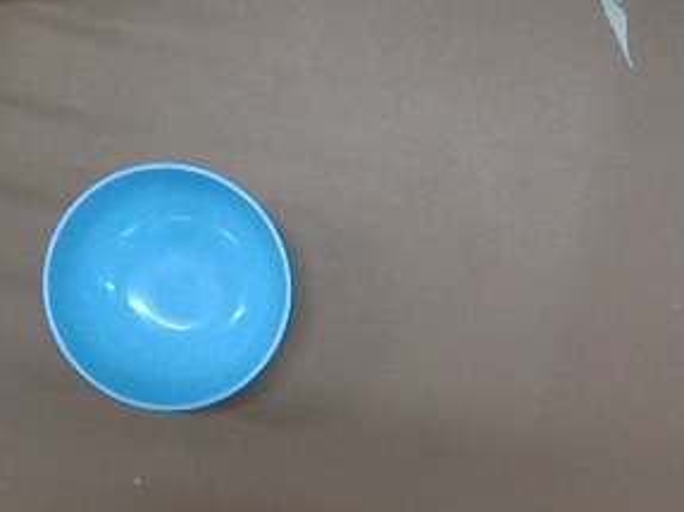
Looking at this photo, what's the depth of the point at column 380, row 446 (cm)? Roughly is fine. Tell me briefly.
That's 56 cm.

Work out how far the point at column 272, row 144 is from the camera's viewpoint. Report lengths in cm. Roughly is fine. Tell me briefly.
About 56 cm from the camera.

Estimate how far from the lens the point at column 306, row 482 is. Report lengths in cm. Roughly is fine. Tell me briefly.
Around 56 cm.

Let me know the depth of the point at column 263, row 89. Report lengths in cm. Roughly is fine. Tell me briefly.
Estimated at 56 cm.

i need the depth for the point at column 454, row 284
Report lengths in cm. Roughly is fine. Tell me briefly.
The point at column 454, row 284 sits about 56 cm away.

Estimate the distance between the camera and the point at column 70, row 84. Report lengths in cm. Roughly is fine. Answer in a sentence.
The camera is 56 cm from the point at column 70, row 84.

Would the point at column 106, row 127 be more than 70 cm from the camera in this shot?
no

